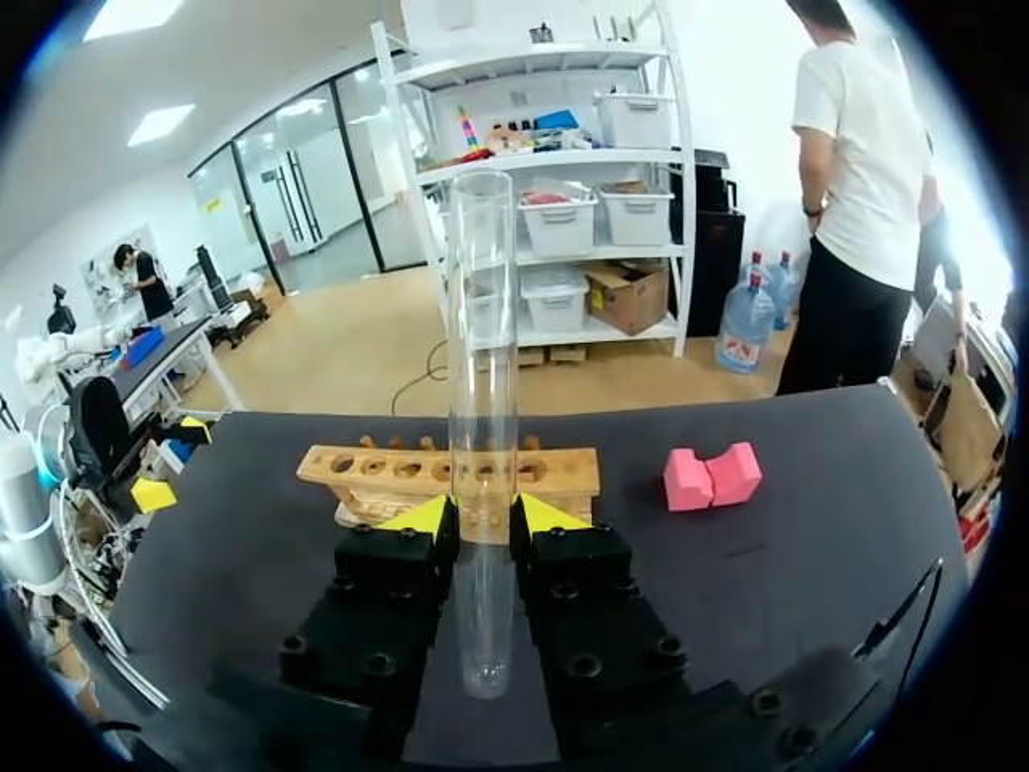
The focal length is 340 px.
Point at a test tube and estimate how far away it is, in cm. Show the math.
Position in the image: (479, 261)
Edge pixels: (450, 435), (516, 435)
Size in pixels = 516 - 450 = 66 px
Real size ~ 2.2 cm
Depth = focal length * real size / size in pixels = 340 * 2.2 / 66 = 11.3 cm
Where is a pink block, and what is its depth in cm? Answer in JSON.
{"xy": [733, 473], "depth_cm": 23.1}
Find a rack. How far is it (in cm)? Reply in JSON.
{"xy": [423, 89], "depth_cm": 122.3}
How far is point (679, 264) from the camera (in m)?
1.445
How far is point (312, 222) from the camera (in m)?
3.147
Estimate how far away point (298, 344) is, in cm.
246.0
